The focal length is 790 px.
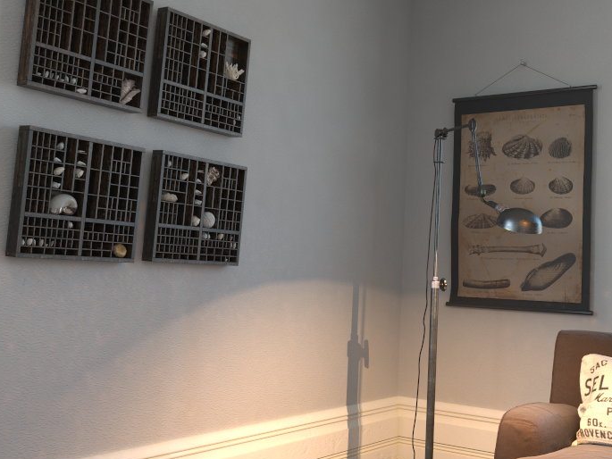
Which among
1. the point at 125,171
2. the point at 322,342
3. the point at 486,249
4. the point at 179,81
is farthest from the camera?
the point at 486,249

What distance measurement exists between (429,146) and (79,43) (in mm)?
2285

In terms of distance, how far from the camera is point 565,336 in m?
3.31

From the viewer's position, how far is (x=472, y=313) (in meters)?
4.20

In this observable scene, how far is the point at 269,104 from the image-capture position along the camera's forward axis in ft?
11.6

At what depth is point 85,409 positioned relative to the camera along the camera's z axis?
110 inches

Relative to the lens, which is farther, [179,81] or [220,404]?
[220,404]

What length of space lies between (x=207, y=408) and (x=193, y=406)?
0.27ft

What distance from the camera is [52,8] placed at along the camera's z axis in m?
2.59

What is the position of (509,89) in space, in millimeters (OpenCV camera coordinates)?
(1085, -745, 4156)

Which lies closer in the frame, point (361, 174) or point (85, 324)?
point (85, 324)

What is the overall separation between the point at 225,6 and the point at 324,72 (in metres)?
0.72

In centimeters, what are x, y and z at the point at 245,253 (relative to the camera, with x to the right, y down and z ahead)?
(-26, 10, 343)

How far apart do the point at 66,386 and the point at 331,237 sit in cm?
160

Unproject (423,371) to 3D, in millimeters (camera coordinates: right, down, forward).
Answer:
(645, 784, 4352)

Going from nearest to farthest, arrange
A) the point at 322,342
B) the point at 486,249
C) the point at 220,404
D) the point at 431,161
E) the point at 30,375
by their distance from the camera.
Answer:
the point at 30,375
the point at 220,404
the point at 322,342
the point at 486,249
the point at 431,161

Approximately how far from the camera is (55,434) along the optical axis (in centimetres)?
269

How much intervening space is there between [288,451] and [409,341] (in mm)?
1116

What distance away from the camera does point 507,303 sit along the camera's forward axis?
405 cm

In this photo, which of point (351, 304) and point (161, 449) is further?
point (351, 304)

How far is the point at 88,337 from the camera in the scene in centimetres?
279

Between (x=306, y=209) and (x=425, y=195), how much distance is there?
3.10 feet

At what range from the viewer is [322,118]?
3.86 metres
